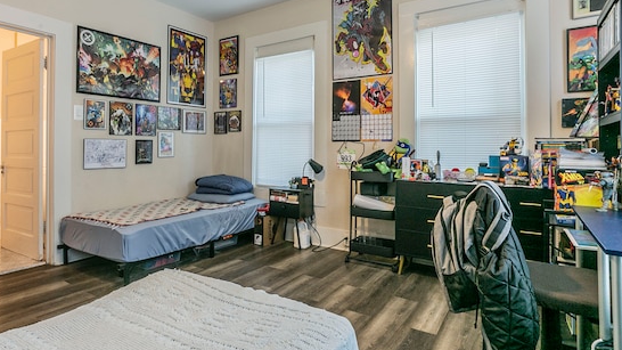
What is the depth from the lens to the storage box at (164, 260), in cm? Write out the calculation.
Edge pixels: (143, 266), (180, 256)
True span parallel to the image plane ~ 37.2 cm
Apparent span = sqrt((180 - 143)**2 + (266 - 256)**2) = 38 px
Focal length ~ 360 px
Depth = focal length * true span / apparent span = 360 * 37.2 / 38 = 352.4 cm
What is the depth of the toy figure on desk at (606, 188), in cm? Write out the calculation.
Edge pixels: (607, 171), (607, 209)
True span parallel to the image plane ~ 19.1 cm
Apparent span = 209 - 171 = 38 px
Depth = focal length * true span / apparent span = 360 * 19.1 / 38 = 180.9 cm
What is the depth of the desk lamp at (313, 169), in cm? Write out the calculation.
Edge pixels: (310, 158), (310, 188)
True span parallel to the image plane ~ 34.3 cm
Apparent span = 188 - 158 = 30 px
Depth = focal length * true span / apparent span = 360 * 34.3 / 30 = 411.6 cm
